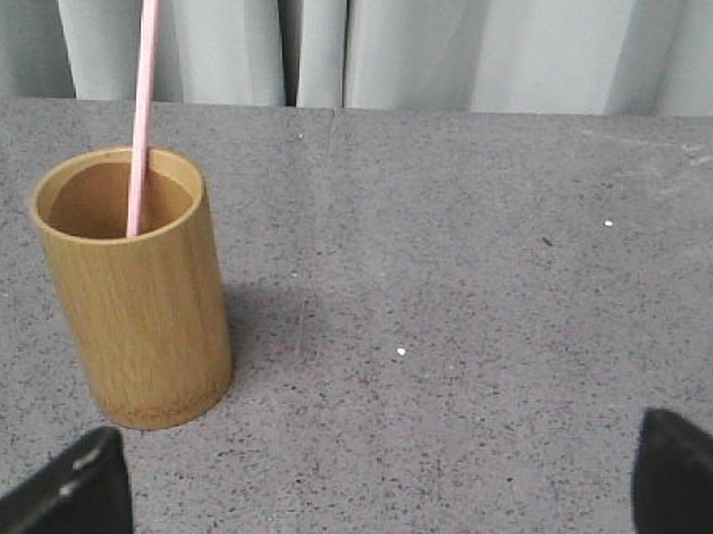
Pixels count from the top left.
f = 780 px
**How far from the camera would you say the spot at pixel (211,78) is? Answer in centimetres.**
roughly 70.1cm

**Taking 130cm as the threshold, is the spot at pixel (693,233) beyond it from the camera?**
no

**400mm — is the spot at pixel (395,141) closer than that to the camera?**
no

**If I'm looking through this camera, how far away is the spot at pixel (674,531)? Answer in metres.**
roughly 0.100m

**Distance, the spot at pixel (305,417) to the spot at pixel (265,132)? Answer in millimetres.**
roughly 311mm

